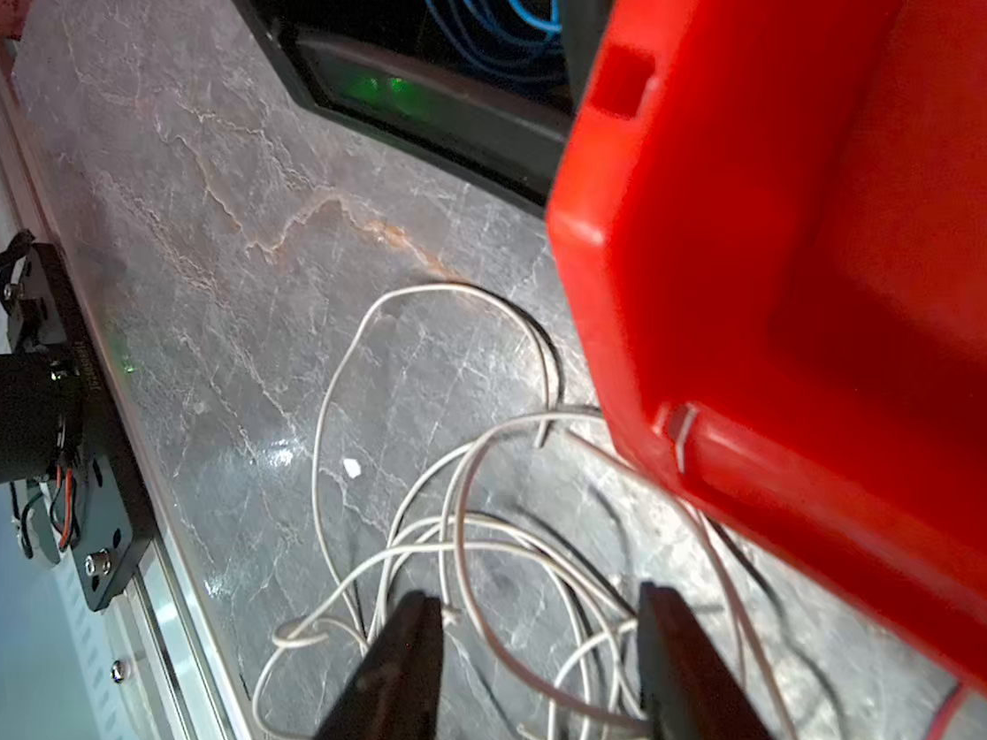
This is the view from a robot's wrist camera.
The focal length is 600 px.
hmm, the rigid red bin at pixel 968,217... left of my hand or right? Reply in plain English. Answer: The side of the gripper that the rigid red bin at pixel 968,217 is on is the right.
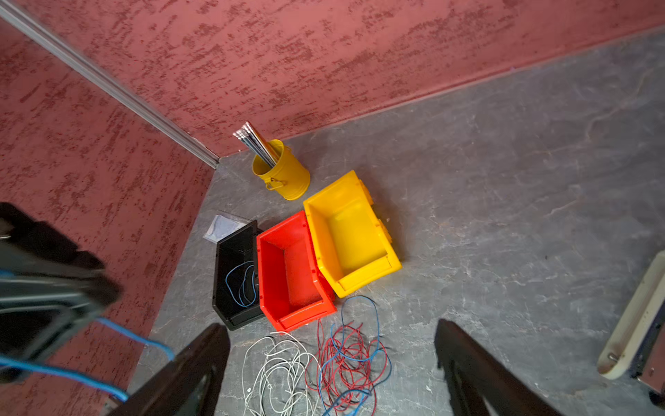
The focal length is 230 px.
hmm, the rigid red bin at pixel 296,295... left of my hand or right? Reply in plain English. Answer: The side of the gripper that the rigid red bin at pixel 296,295 is on is the left.
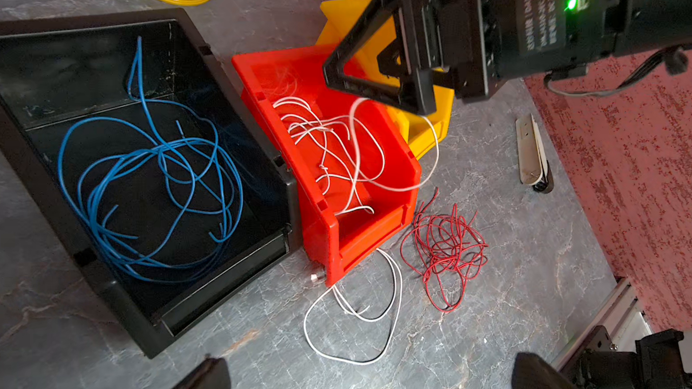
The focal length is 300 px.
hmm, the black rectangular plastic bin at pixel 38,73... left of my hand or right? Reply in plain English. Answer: The side of the gripper that the black rectangular plastic bin at pixel 38,73 is on is the left.
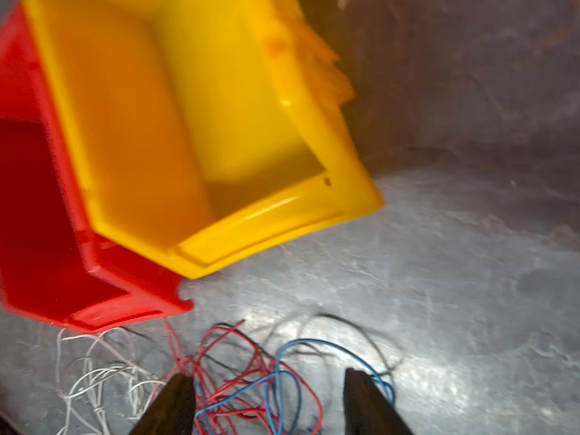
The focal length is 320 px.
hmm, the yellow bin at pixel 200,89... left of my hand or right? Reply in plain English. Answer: The side of the gripper that the yellow bin at pixel 200,89 is on is the left.
